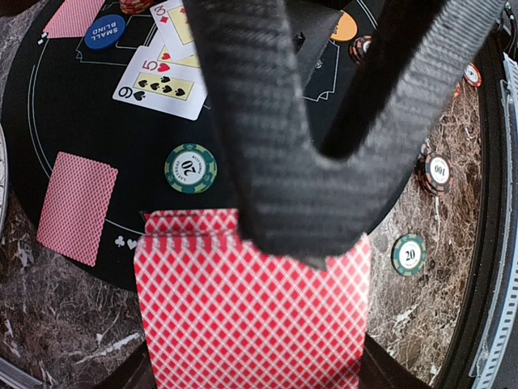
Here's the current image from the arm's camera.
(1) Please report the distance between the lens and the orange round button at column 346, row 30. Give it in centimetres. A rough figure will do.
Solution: 25 centimeters
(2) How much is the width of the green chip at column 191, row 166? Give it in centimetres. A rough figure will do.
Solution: 4 centimeters
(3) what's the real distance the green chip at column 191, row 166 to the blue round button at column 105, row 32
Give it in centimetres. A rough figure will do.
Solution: 18 centimeters
